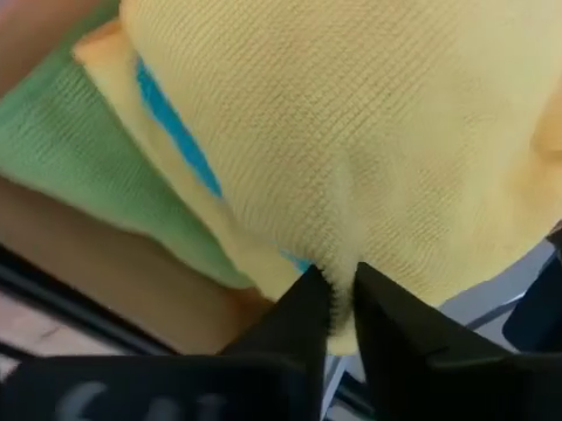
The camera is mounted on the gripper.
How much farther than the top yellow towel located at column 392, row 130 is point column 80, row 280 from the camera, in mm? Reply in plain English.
60 millimeters more distance.

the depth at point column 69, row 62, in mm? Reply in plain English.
Close to 127 millimeters.

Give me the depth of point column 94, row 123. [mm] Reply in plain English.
Point column 94, row 123 sits about 139 millimeters away.

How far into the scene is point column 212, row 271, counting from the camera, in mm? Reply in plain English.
218 millimeters or so.

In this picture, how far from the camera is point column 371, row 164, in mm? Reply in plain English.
Its depth is about 103 millimeters.

